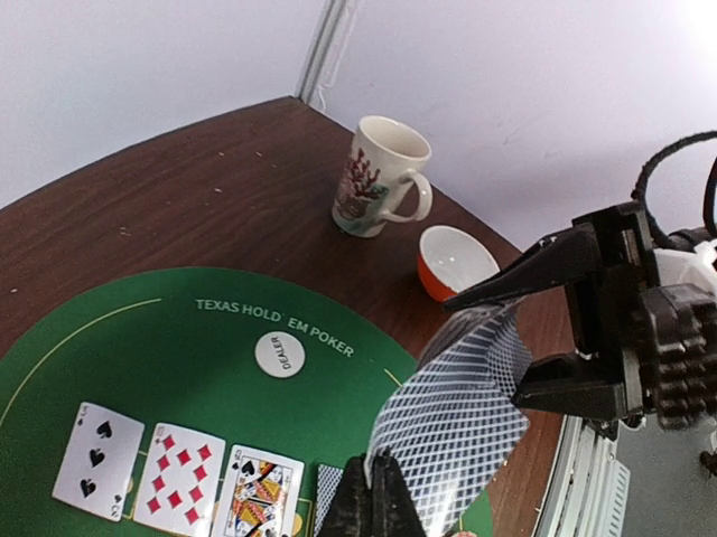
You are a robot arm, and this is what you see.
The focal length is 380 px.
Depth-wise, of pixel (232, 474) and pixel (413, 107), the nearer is pixel (232, 474).
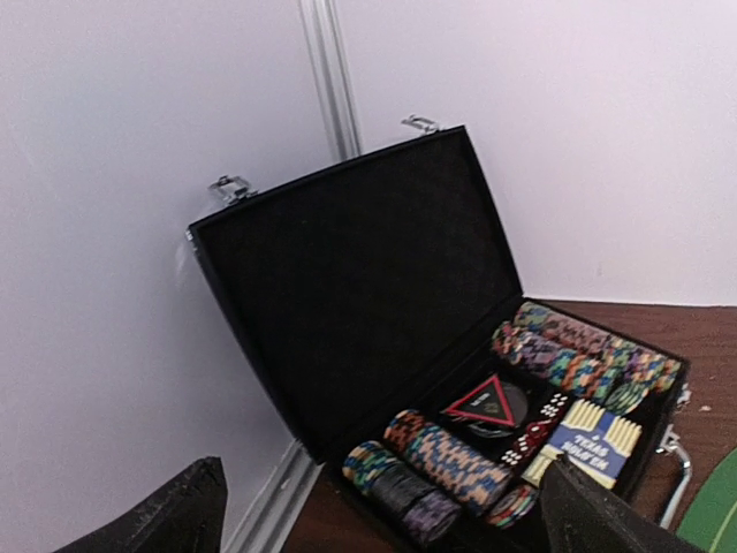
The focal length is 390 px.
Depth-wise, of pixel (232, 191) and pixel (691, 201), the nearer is pixel (232, 191).
